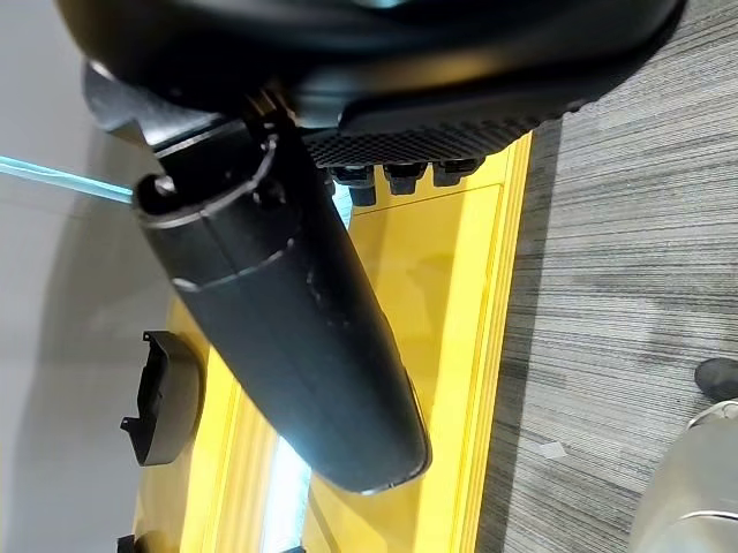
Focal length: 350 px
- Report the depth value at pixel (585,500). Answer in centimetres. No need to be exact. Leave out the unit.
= 57
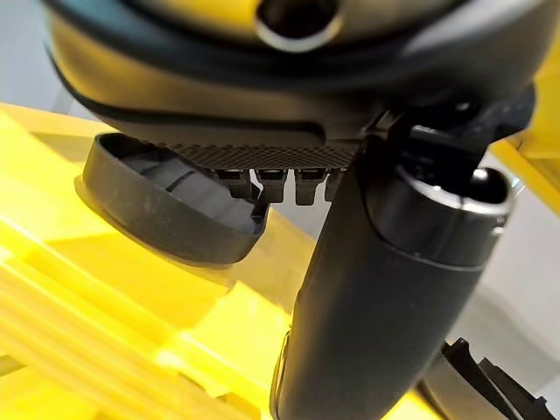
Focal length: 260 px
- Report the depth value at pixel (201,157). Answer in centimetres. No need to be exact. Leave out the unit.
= 8
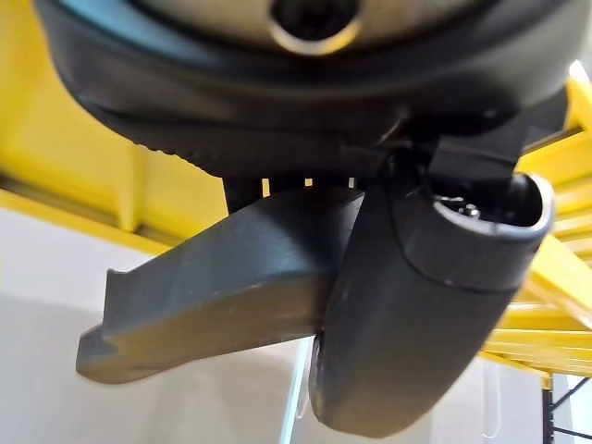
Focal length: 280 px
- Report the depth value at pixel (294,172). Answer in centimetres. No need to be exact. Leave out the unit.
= 8
